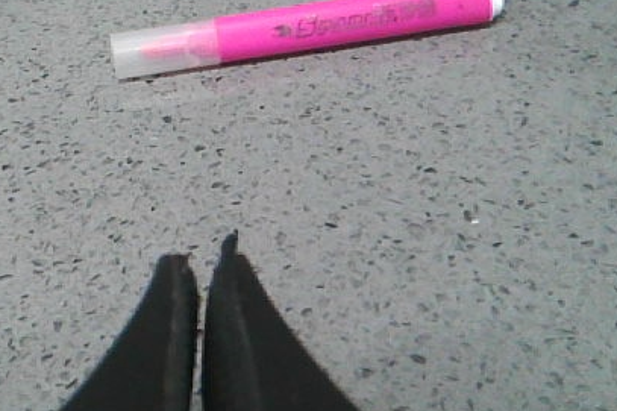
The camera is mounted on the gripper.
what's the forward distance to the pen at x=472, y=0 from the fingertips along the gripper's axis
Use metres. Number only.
0.145
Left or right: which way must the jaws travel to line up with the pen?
right
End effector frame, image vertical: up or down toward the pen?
up
